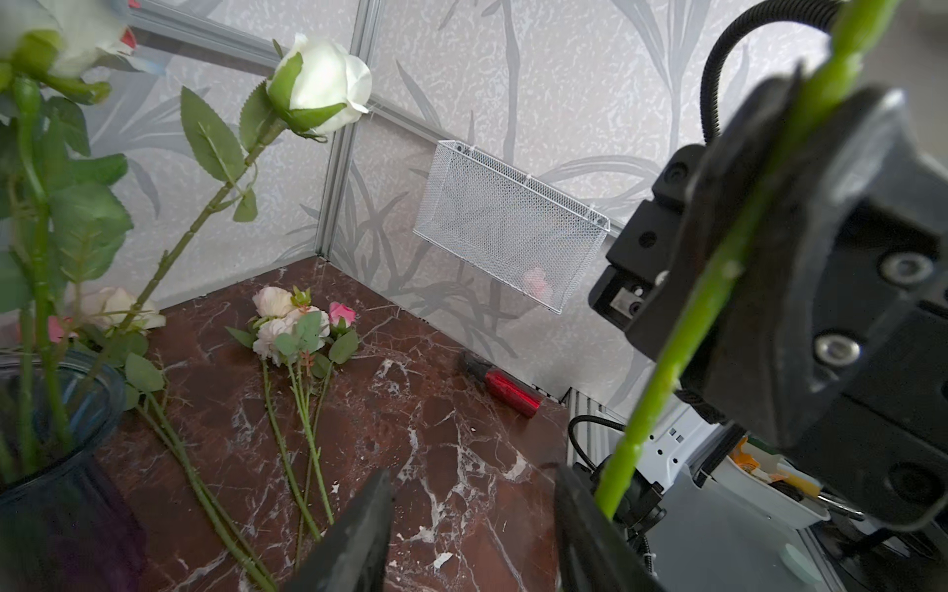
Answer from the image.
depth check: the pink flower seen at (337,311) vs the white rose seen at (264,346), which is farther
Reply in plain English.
Given the pink flower seen at (337,311) and the white rose seen at (264,346), the farther one from the lens is the pink flower.
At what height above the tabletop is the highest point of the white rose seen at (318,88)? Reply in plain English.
The top of the white rose seen at (318,88) is 43.5 centimetres above the tabletop.
